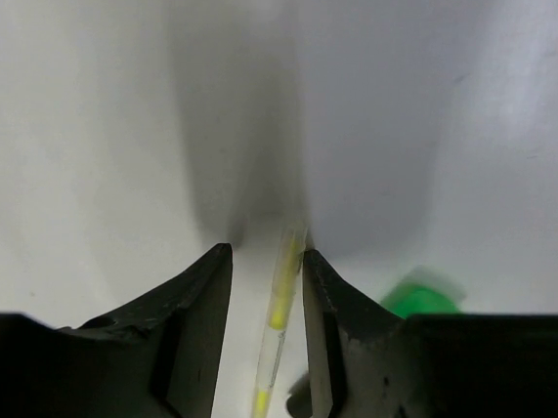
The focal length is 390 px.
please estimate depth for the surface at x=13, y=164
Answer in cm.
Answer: 14.6 cm.
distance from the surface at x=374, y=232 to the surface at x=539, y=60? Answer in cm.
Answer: 7.0 cm.
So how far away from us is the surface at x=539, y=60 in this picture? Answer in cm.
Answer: 10.1 cm.
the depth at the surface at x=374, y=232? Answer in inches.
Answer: 5.5 in.
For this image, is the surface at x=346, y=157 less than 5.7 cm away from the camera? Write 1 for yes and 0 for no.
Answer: 0
